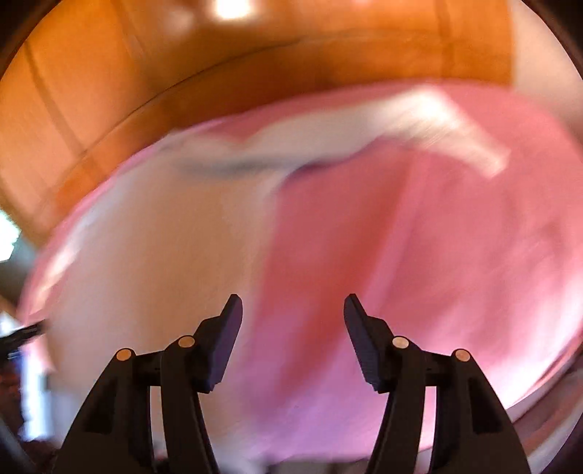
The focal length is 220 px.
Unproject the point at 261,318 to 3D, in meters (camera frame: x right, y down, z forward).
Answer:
(-0.019, 0.055, 0.151)

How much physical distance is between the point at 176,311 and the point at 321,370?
0.123 metres

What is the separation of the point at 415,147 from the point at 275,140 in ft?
0.602

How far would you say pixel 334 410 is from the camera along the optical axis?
10.4 cm

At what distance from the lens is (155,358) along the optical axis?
0.068m

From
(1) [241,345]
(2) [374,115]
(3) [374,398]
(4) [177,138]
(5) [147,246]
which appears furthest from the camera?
(4) [177,138]

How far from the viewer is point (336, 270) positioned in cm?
16.0

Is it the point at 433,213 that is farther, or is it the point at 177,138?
the point at 177,138

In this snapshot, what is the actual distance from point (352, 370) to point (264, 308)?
75 millimetres

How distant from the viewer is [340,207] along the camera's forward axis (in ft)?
0.637

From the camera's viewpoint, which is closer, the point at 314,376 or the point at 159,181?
the point at 314,376

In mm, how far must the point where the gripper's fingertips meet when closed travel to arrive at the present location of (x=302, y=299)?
26

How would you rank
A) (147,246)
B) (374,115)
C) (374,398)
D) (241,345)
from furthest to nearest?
(374,115)
(147,246)
(241,345)
(374,398)

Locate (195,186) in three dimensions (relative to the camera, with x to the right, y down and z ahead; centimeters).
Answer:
(-11.9, -6.9, 26.1)

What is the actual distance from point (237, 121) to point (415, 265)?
1.305 ft

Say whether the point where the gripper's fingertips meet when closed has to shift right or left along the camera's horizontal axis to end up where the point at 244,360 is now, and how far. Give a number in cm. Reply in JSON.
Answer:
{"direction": "left", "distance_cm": 3.1}

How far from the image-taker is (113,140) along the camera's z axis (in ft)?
1.576

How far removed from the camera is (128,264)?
21.1 centimetres

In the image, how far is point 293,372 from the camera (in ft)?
0.408

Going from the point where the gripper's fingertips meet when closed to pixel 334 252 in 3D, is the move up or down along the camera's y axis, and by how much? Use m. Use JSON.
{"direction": "up", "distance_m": 0.028}

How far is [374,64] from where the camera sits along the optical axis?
0.403m

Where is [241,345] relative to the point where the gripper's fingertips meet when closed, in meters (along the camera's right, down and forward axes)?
(-0.034, 0.036, 0.013)

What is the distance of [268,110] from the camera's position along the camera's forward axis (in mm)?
379

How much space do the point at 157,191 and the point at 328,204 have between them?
25.2 centimetres

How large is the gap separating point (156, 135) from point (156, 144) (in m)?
0.041

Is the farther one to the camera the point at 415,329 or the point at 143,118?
the point at 143,118

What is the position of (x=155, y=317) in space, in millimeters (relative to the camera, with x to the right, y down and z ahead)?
(-118, 67, 163)
